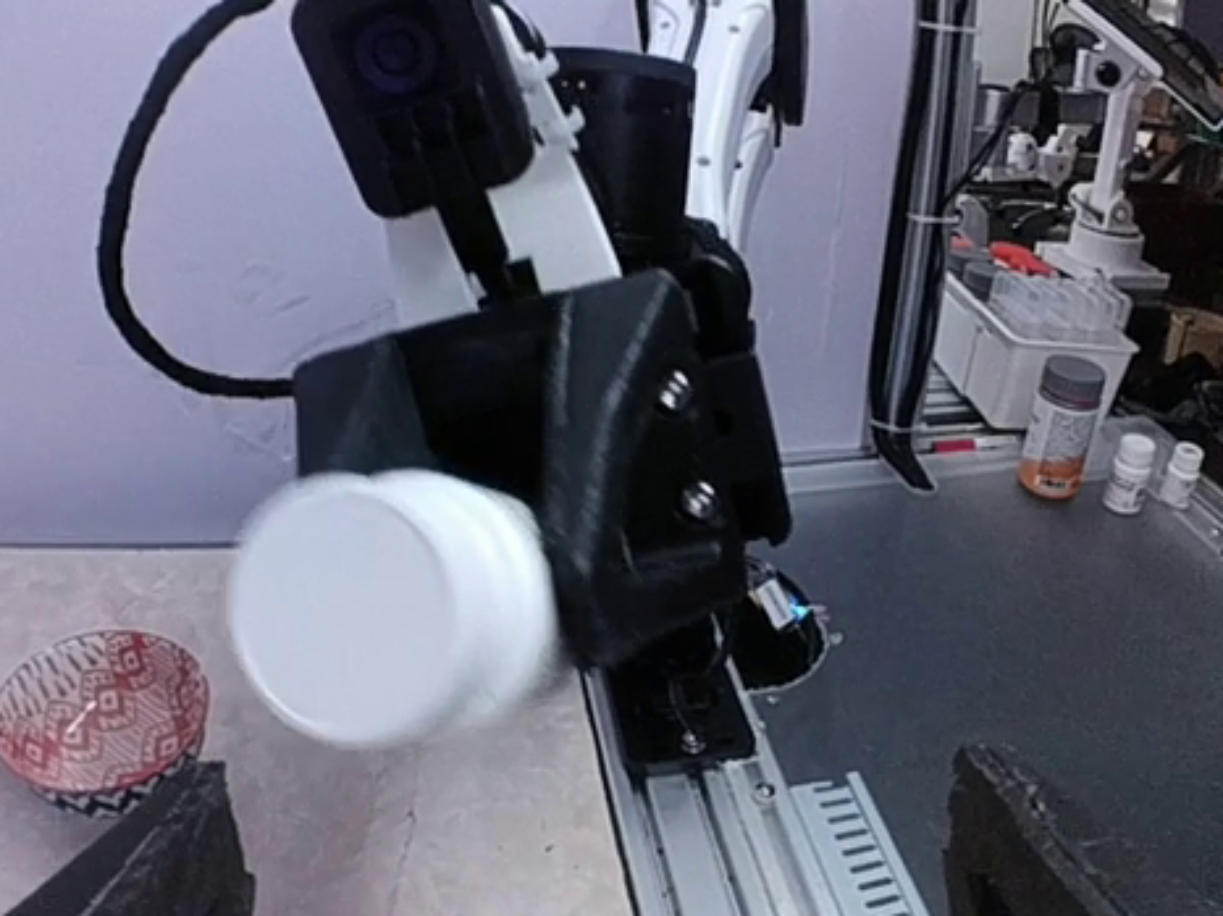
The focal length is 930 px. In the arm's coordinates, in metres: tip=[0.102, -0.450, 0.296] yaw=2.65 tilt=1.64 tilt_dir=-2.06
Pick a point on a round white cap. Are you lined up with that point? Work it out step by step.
Round white cap: at (389, 594)
Spot straight below the gripper: below the picture
Offset right in the picture ≈ -0.020 m
Offset up in the picture ≈ 0.005 m
Picture right, in the arm's axes = (cos(yaw), sin(yaw)) = (cos(2.65), sin(2.65)) = (-0.882, 0.472)
Picture up, in the arm's axes = (-sin(yaw), cos(yaw)) = (-0.472, -0.882)
Move = offset right · picture right + offset up · picture up = -0.020 · (-0.882, 0.472) + 0.005 · (-0.472, -0.882) = (0.015, -0.014) m
New position = tip + move = (0.102, -0.450) + (0.015, -0.014) = (0.117, -0.464) m
Length of the move = √(0.015² + (-0.014)²) = 0.021 m
Lined up (within 0.02 m)? 0.021 ≥ 0.02, so no
